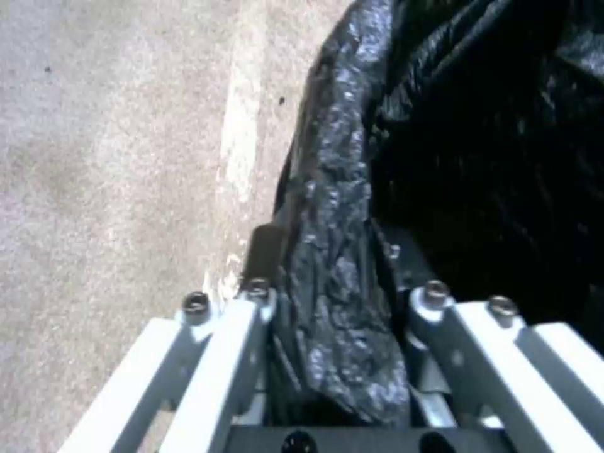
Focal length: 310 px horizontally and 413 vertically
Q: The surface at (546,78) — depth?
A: 0.167 m.
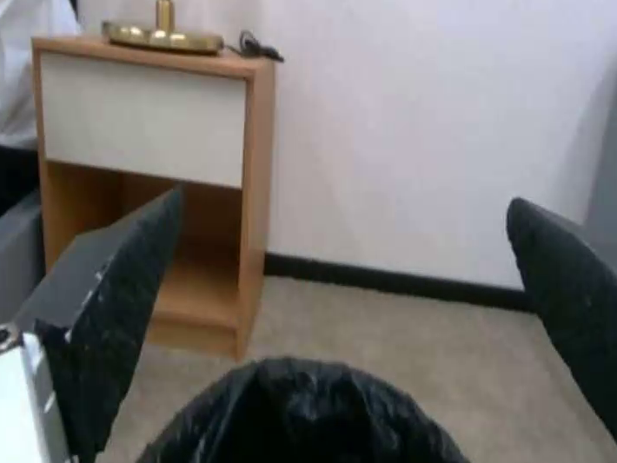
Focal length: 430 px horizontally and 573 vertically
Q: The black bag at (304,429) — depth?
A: 0.388 m.
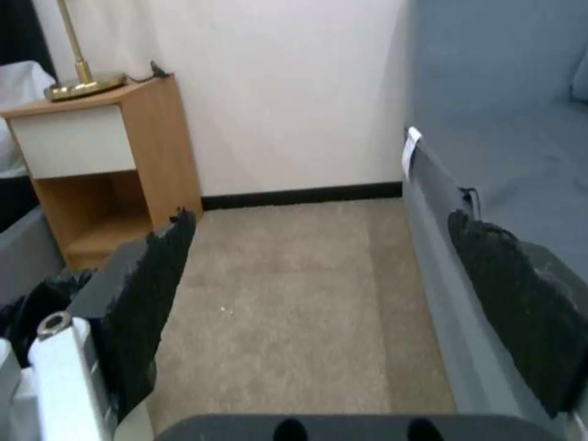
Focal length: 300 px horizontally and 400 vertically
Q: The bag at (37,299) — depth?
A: 0.505 m.
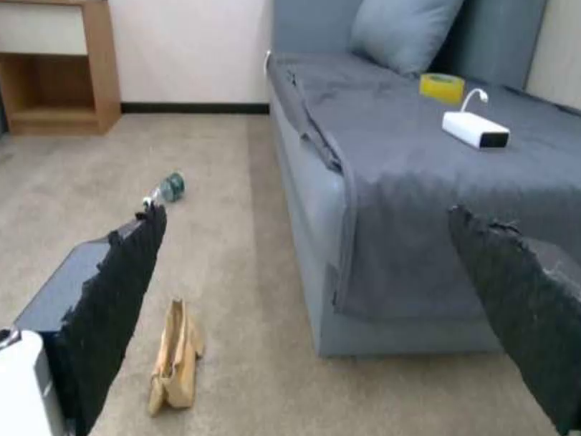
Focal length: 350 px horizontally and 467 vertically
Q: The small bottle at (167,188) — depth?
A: 1.135 m.
